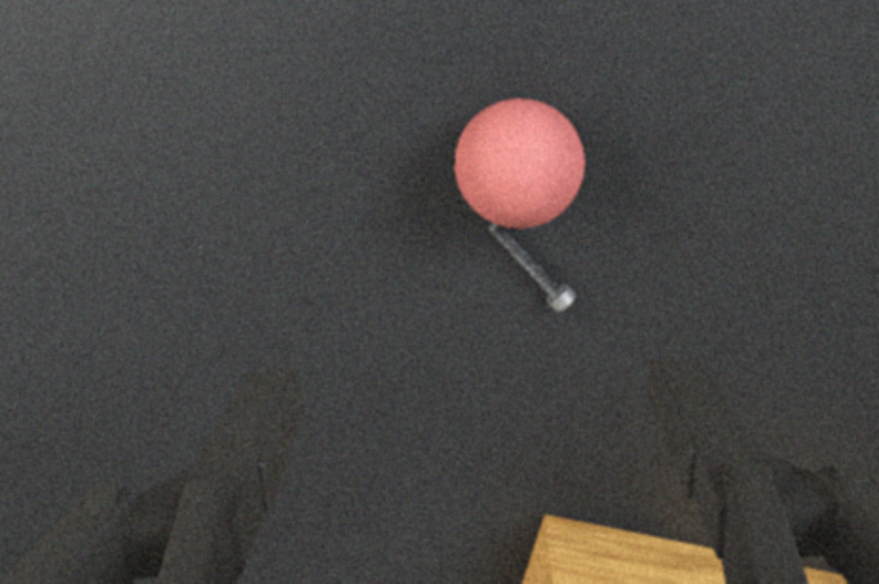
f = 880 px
Q1. Which is closest to the gripper fingers — the ball or the surface at [223, 8]?
A1. the ball

Q2. State the gripper-frame displacement from the fingertips to the surface at [137, 438]. (Unit: inches)
A2. left by 4.1 inches / down by 2.6 inches / forward by 3.4 inches

Q3. up/down in my cam frame to face the surface at [805, 562]
A3. down

Q4. By how much, and which way, is the bolt off to the side of the gripper? (Unit: inches)
A4. right by 0.7 inches

Q5. If the hand keeps moving straight where it points, how far until the fingertips are level with the bolt? (Unit: inches)
A5. 3.1 inches

Q6. I need the approach-axis distance from the fingertips to the surface at [805, 562]. (Unit: inches)
A6. 3.3 inches

Q7. Exercise: find the lateral displacement from the fingertips to the surface at [805, 562]. (Unit: inches)
A7. right by 4.3 inches

